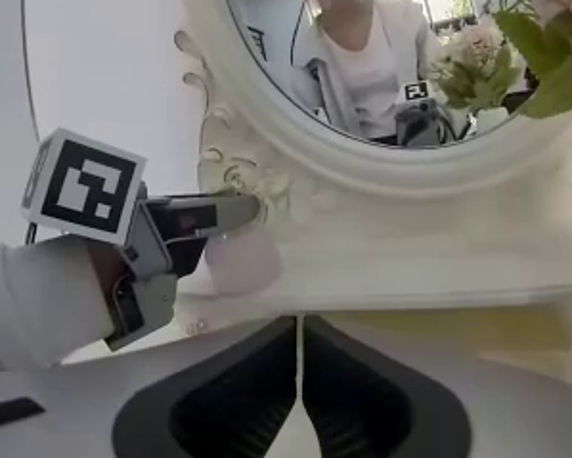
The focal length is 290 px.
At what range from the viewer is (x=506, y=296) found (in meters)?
0.19

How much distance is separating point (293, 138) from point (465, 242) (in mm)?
221

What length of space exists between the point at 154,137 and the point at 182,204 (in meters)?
0.30

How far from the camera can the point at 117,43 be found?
0.43 m

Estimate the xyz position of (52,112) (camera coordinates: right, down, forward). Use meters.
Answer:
(-0.654, -0.297, 0.643)

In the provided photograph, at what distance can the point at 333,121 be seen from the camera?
320 millimetres

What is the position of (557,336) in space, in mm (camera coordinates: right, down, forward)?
(256, 114, 210)

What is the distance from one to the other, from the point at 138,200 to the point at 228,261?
4.57 inches

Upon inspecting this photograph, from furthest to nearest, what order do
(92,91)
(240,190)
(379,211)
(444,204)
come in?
(92,91), (240,190), (379,211), (444,204)

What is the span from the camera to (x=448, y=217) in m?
0.29

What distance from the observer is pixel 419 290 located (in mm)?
236

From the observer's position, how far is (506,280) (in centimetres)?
20.5

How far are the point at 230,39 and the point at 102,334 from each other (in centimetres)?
34.3

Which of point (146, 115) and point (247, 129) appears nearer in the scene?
point (247, 129)

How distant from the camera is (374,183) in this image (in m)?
0.30

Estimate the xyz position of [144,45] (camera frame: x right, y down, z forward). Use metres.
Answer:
(-0.242, -0.296, 0.397)

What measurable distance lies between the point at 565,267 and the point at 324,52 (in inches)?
13.12

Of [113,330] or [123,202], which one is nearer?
[123,202]

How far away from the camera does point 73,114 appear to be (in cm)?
58.1

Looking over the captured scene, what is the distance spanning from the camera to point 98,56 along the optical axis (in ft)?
1.54

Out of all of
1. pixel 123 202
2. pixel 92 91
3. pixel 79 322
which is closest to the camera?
pixel 123 202

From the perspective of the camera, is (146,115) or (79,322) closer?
(79,322)
